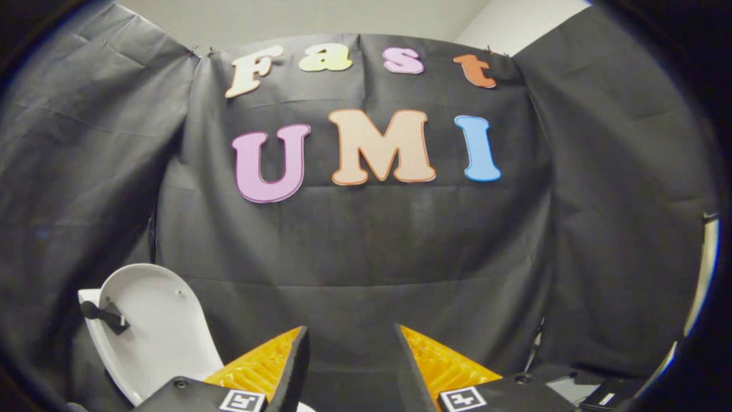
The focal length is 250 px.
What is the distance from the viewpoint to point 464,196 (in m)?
0.81

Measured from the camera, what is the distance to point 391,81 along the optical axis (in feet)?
2.96

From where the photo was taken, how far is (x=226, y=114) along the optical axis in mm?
874

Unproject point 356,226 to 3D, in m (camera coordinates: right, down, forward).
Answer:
(-0.029, 0.071, 0.787)

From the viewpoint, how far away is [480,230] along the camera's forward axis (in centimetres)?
79.0

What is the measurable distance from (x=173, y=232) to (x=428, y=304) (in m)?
0.96

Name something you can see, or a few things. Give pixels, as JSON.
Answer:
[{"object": "short black handle-like fitting", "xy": [105, 316]}, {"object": "white oval toilet lid", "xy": [153, 329]}]

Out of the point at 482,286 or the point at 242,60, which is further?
the point at 242,60

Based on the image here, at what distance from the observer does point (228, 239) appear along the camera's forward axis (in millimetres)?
772

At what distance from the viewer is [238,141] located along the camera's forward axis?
2.767 feet

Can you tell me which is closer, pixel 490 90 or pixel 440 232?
pixel 440 232

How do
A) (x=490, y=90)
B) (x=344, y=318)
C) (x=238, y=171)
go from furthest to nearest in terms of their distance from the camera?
1. (x=490, y=90)
2. (x=238, y=171)
3. (x=344, y=318)

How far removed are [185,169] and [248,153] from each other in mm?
297

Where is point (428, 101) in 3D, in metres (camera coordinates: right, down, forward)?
(0.242, -0.471, 0.884)

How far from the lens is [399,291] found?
29.58 inches

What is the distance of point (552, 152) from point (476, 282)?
746mm

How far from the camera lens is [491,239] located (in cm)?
79.4

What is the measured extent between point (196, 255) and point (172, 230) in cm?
15.8
